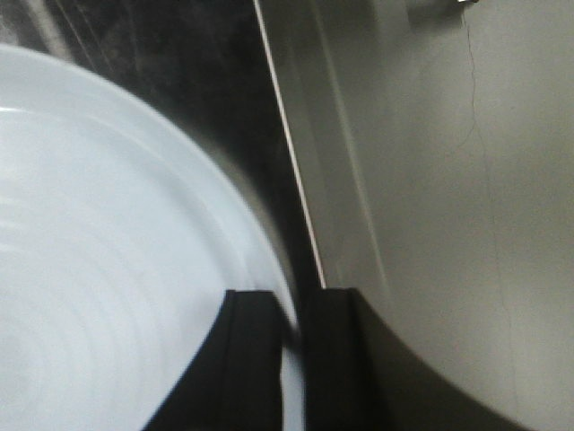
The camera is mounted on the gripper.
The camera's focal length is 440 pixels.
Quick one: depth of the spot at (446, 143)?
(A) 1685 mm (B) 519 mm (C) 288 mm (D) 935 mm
(D)
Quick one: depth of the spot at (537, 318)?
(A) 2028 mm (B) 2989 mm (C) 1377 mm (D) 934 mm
(D)
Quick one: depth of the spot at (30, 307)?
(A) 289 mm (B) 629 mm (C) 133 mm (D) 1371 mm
(C)
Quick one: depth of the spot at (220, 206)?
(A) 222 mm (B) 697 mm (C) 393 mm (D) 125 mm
(D)
